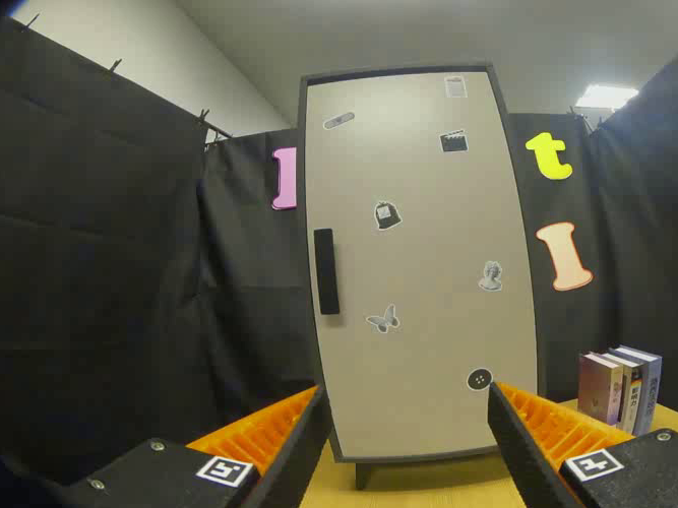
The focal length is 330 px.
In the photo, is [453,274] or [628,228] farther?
[628,228]

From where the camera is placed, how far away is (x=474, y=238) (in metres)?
0.486

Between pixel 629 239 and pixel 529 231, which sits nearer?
pixel 529 231

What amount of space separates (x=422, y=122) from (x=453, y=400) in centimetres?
54.8

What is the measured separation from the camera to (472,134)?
49.8 centimetres

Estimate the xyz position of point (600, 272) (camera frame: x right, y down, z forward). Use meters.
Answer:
(1.047, 0.096, 1.049)

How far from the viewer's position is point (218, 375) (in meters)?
1.274

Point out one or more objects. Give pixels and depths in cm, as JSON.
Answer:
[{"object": "dark vertical handle", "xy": [326, 270], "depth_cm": 51.5}, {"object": "cabinet", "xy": [419, 266], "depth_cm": 50.3}]

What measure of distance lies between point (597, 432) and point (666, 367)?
108.0 centimetres

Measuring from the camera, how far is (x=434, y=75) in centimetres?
52.9

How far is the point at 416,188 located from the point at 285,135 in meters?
1.073

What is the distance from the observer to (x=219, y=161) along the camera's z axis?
143.9cm

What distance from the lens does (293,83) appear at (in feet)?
9.027

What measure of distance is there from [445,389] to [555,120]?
4.688ft

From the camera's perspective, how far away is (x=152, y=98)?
4.072 ft

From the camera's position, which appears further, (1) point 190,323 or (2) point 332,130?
(1) point 190,323

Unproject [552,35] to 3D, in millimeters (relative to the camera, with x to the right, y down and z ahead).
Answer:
(1508, -1984, 1621)

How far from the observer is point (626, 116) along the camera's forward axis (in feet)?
2.524
